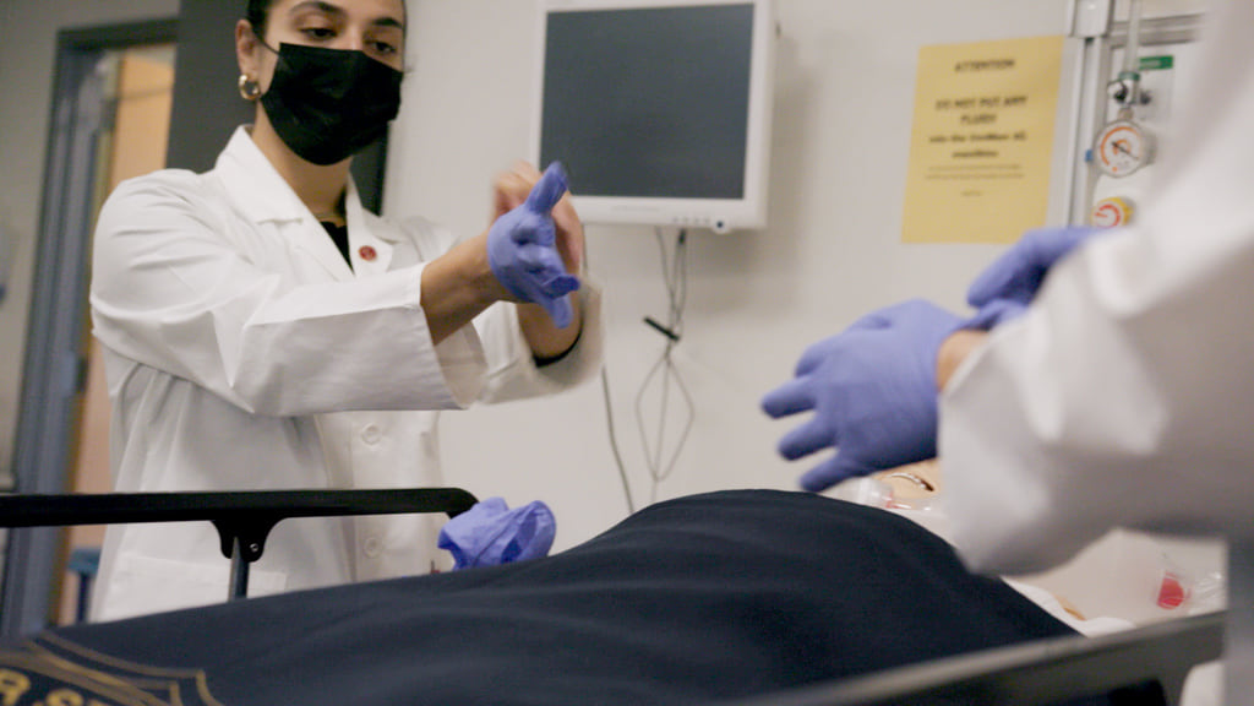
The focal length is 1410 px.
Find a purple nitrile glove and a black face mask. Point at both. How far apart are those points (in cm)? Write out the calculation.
Purple nitrile glove: at (868, 395), depth ≈ 94.1 cm
Black face mask: at (330, 101), depth ≈ 157.8 cm
Gap in the image plane ≈ 58.3 cm
Depth gap = 157.8 - 94.1 = 63.7 cm
Total distance = √(gap in the image plane² + depth gap²) = √(58.3² + 63.7²) = 86.4 cm
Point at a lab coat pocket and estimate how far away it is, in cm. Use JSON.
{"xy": [175, 586], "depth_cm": 140.7}
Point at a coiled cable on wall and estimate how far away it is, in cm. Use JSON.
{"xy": [666, 367], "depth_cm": 212.1}
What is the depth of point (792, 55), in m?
2.055
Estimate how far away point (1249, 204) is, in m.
0.789
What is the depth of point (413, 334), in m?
1.316
